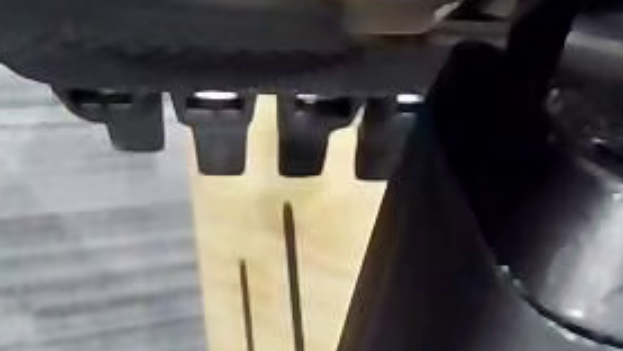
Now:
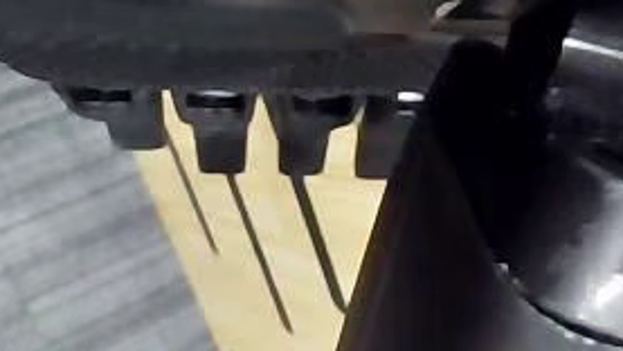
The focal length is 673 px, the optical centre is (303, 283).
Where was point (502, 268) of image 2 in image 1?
on the gripper
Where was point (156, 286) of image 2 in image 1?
out of view
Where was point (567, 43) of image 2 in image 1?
on the gripper
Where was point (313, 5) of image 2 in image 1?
on the gripper
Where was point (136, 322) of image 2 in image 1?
out of view
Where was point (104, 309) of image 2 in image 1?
out of view
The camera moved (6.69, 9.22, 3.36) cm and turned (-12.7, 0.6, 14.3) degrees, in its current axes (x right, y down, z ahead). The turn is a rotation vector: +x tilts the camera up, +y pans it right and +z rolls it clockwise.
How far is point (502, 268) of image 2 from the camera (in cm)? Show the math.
Same point in image 1: it moves with the camera, so can't triangulate
Depth: about 5.1 cm
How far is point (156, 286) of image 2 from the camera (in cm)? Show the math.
Same point in image 1: out of view, so can't triangulate
Depth: about 71.5 cm
